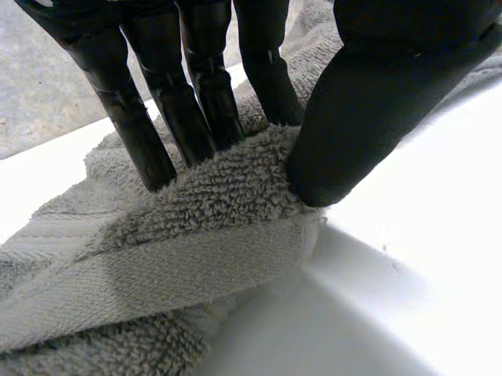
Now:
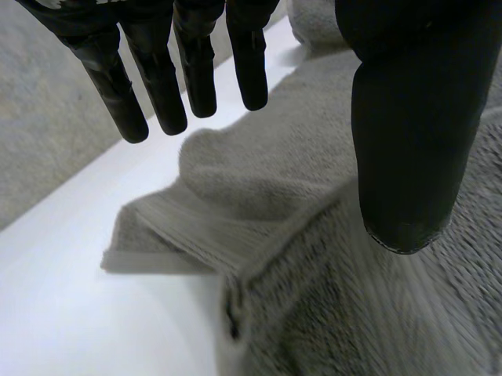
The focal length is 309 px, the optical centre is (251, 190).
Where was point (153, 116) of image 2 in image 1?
[41, 144]
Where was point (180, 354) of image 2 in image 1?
out of view
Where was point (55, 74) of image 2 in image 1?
out of view
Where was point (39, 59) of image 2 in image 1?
out of view
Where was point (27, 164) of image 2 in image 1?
out of view
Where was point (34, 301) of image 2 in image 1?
out of view
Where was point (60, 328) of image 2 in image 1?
out of view
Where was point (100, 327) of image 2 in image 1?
out of view
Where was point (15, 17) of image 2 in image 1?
out of view
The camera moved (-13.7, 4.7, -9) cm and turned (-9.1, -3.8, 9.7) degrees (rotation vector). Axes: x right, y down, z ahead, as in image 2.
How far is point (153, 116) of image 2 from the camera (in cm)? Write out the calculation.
Match in image 1: (41, 144)
Lens distortion: small
With the camera's turn undone = (41, 144) rotated by (9.1, 3.8, -9.7) degrees = (56, 130)
Disparity in x = 56 - 153 = -97 px
Pixels from centre = 56 - 251 = -195 px
Depth = (focal length · move right - pixels from centre · move ahead) / disparity = (309 · (-13.7) - (-195) · (-9)) / (-97) = (-4233.3 - 1755) / (-97) = -5988.3 / (-97) = 61.7 cm
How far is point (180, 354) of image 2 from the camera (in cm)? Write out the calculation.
Match in image 1: out of view, so can't triangulate
Estimated depth ≈ 20.7 cm
